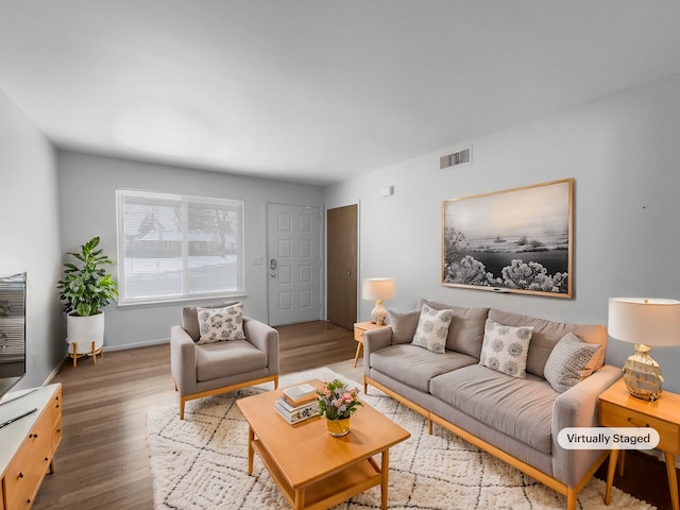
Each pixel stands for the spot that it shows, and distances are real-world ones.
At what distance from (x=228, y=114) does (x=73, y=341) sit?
316 centimetres

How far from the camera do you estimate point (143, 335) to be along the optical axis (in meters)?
4.52

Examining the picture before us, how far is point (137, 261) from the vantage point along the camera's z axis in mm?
4512

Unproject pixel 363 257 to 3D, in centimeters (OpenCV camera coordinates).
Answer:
(37, 4, 506)

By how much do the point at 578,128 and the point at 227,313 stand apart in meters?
3.54

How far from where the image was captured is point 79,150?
397 cm

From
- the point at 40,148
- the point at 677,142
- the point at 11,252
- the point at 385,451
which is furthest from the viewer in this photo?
the point at 40,148

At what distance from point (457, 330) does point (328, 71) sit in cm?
243

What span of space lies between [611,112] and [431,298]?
2.35 metres

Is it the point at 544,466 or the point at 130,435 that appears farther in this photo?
the point at 130,435

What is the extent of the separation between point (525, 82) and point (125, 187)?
4.66m

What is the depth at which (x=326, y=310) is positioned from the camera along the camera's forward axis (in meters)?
6.11

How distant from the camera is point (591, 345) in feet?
7.08

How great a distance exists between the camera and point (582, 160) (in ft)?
8.57

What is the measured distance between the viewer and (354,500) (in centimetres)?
180

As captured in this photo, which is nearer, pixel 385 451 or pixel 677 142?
pixel 385 451

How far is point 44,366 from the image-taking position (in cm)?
323

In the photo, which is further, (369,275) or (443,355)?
(369,275)

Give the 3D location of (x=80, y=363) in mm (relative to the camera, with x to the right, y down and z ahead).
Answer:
(-3054, 1280, 3824)

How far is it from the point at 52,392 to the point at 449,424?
8.59 ft

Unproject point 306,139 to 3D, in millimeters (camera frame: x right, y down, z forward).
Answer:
(-364, -1254, 3539)

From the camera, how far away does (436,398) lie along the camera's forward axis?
240cm

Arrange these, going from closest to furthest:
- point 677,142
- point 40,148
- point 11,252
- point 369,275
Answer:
point 677,142 < point 11,252 < point 40,148 < point 369,275
